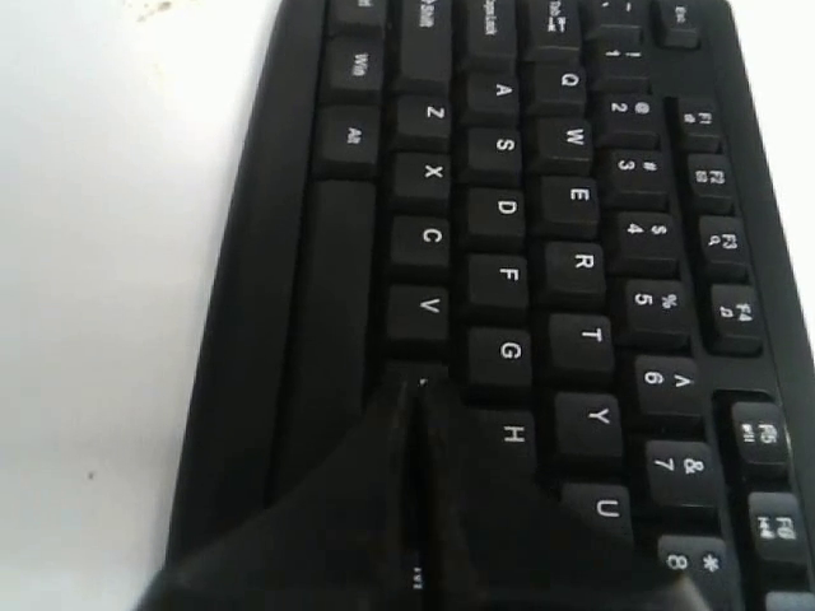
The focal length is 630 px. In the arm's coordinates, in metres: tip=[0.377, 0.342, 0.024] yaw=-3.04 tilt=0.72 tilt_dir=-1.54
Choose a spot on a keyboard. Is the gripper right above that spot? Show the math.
Keyboard: at (507, 197)
Spot straight below the gripper: (408, 461)
Offset right in the picture ≈ 0.026 m
Offset up in the picture ≈ 0.066 m
Picture right, in the arm's axes = (cos(yaw), sin(yaw)) = (cos(-3.04), sin(-3.04)) = (-0.995, -0.101)
Picture up, in the arm's axes = (-sin(yaw), cos(yaw)) = (0.101, -0.995)
Move = offset right * picture right + offset up * picture up = 0.026 * (-0.995, -0.101) + 0.066 * (0.101, -0.995) = (-0.019, -0.068) m
Target = tip + move = (0.377, 0.342) + (-0.019, -0.068) = (0.358, 0.274) m
Distance to move = sqrt((-0.019)^2 + (-0.068)^2) = 0.071 m
Lined up (within 0.02 m)? 0.071 >= 0.02, so no
